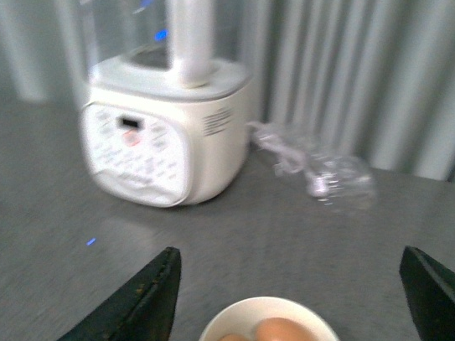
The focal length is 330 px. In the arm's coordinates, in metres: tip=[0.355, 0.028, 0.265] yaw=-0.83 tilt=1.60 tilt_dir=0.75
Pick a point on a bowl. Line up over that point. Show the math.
Bowl: at (209, 339)
Spot straight below the gripper: below the picture
Error right in the picture ≈ -0.034 m
Error up in the picture ≈ 0.099 m
Picture right, in the arm's axes = (cos(yaw), sin(yaw)) = (cos(-0.83), sin(-0.83)) = (0.675, -0.738)
Picture up, in the arm's axes = (-sin(yaw), cos(yaw)) = (0.738, 0.675)
Move = error right · picture right + error up · picture up = -0.034 · (0.675, -0.738) + 0.099 · (0.738, 0.675) = (0.050, 0.092) m
Goal = tip + move = (0.355, 0.028) + (0.050, 0.092) = (0.405, 0.120) m
Distance to move = √(0.050² + 0.092²) = 0.105 m
Lined up before moving (within 0.02 m)? 0.105 ≥ 0.02, so no
